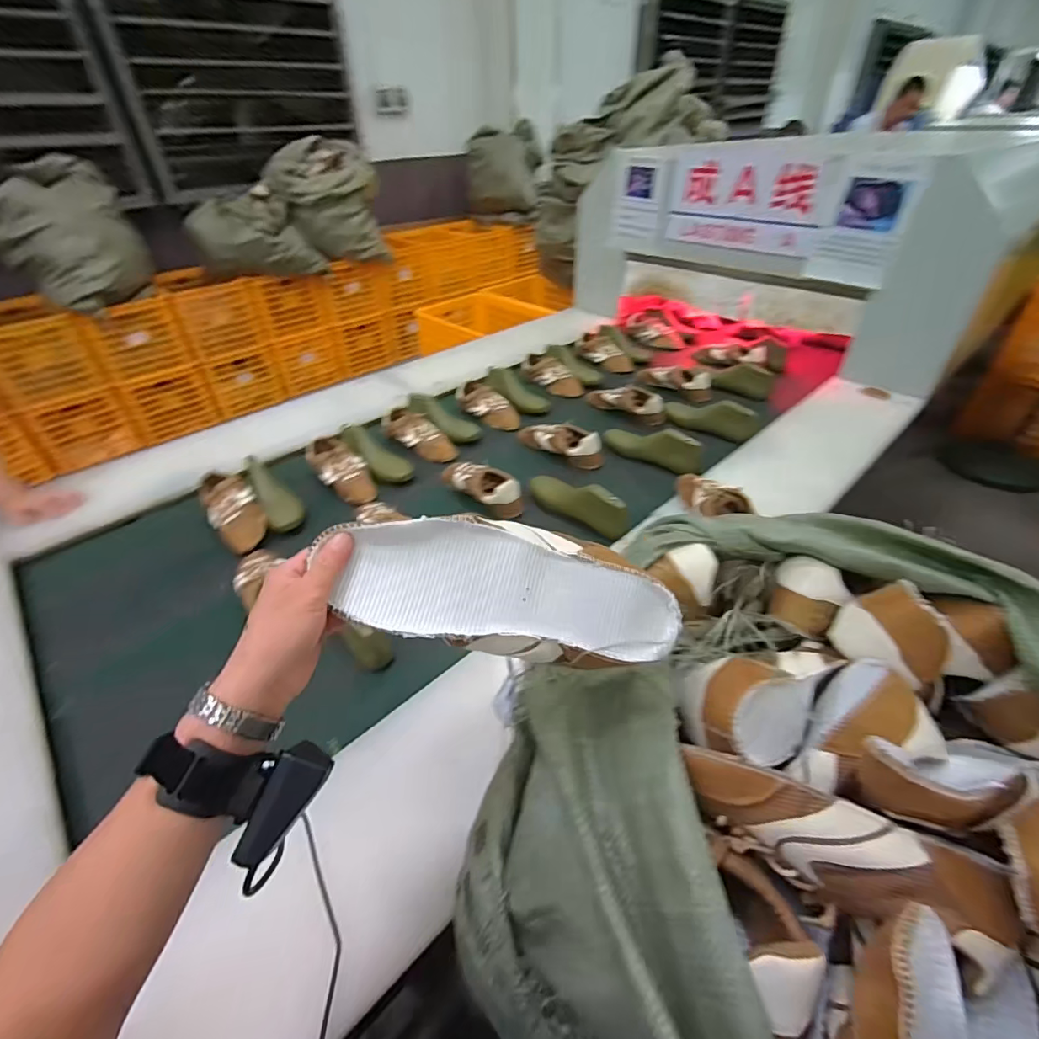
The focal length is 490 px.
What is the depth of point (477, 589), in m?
0.356
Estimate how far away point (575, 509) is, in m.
1.032
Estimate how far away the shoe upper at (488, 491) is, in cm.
114.3
